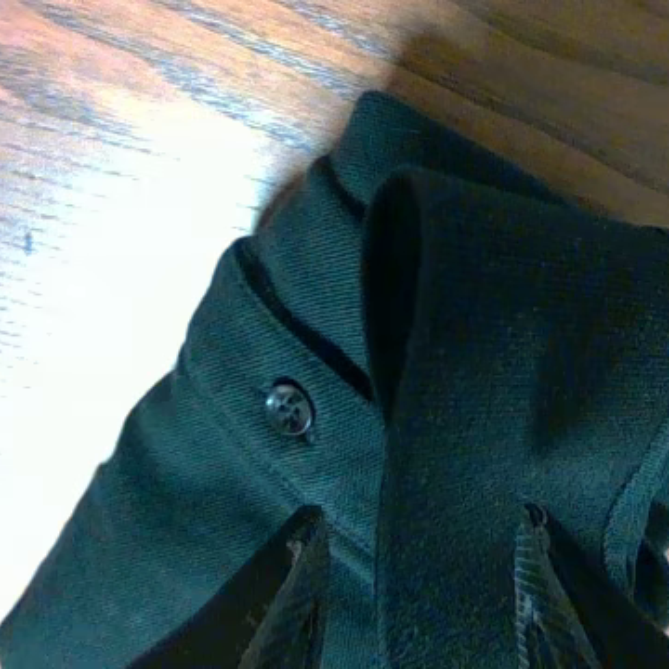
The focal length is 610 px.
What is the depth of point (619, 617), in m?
0.06
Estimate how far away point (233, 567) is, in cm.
13.7
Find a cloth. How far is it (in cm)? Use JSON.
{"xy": [485, 322], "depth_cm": 9.9}
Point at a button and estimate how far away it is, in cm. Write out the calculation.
Position in the image: (287, 406)
Endpoints: (289, 381), (289, 435)
Span in pixels = 435 - 381 = 54 px
Actual span ≈ 1.1 cm
Distance from the camera = focal length * actual span / span in pixels = 610 * 1.1 / 54 = 12.4 cm
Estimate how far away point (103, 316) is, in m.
0.17
